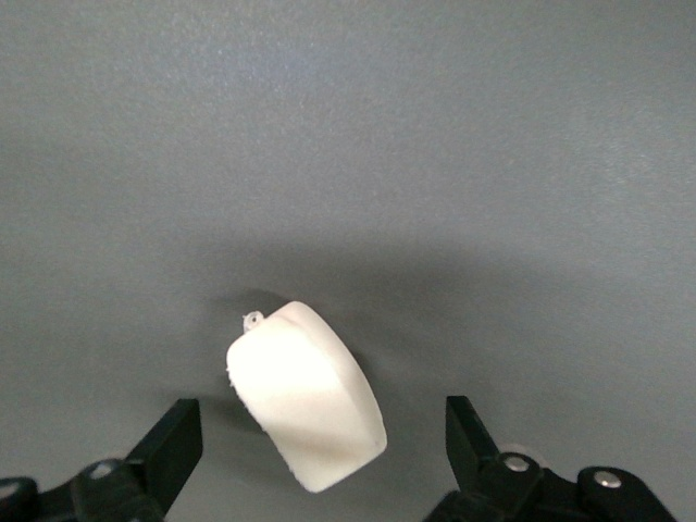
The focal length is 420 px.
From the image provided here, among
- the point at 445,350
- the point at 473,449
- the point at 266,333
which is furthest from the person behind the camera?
the point at 445,350

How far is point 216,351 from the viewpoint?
0.582 feet

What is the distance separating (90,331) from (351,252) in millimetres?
113

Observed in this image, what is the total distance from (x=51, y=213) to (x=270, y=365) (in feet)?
0.356

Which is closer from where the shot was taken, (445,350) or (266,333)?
(266,333)

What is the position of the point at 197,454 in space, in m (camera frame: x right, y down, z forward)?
(-0.054, 0.066, 0.148)

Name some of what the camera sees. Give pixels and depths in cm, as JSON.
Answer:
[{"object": "bun", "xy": [307, 409], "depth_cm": 13.3}]

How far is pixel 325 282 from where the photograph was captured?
0.173 metres

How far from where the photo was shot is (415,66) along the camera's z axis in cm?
15.7

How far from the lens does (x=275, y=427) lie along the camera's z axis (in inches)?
5.34

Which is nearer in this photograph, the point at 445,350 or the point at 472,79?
the point at 472,79

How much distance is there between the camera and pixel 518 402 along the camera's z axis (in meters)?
0.189

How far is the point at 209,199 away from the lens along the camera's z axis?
16.4 centimetres

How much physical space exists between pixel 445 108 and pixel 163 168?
110 mm

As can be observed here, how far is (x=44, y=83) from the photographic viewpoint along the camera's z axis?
15.2cm

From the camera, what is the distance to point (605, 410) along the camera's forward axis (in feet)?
0.630

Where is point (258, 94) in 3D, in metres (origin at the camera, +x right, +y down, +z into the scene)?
(-0.035, -0.064, 0.157)

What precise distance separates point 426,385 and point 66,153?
172 mm
